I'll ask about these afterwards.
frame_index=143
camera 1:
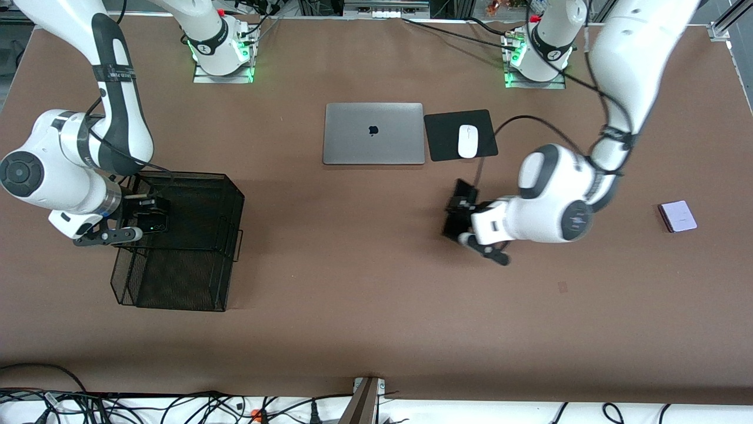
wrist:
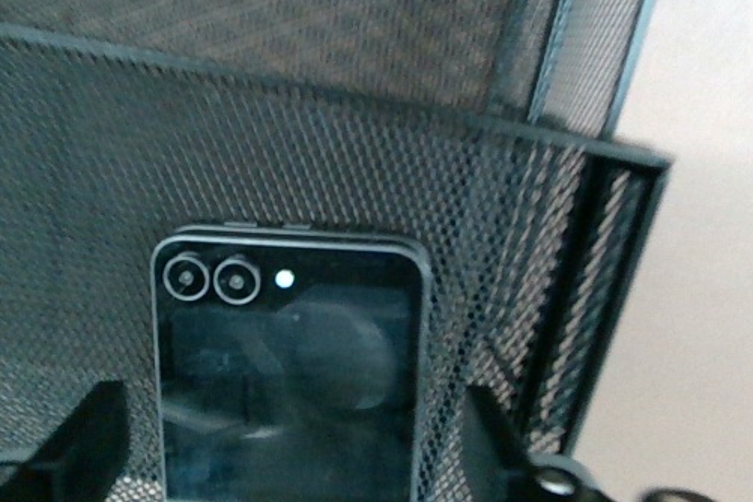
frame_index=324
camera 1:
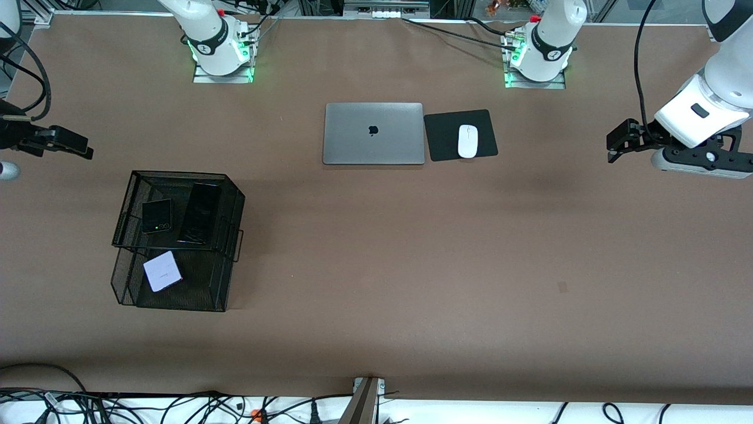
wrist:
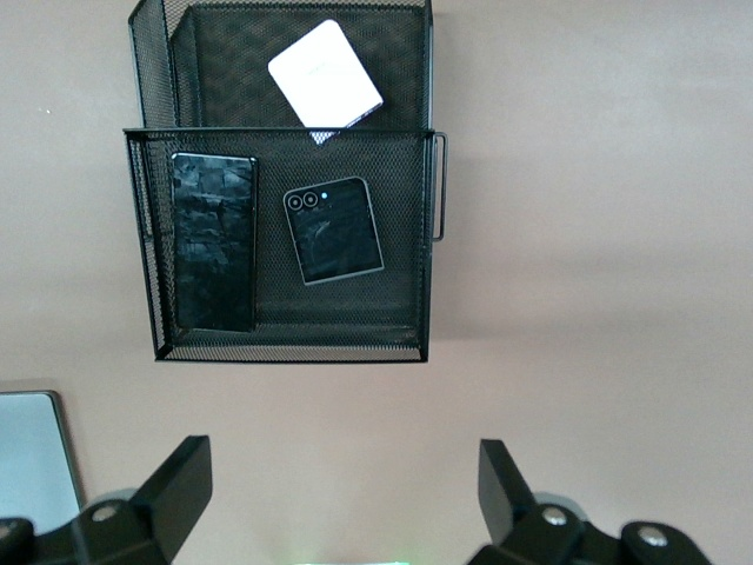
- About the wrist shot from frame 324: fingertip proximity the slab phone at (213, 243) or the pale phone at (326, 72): The slab phone
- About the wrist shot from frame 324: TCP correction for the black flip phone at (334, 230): Left by 2.5 cm, up by 7.9 cm
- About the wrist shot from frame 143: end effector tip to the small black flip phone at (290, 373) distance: 1.0 cm
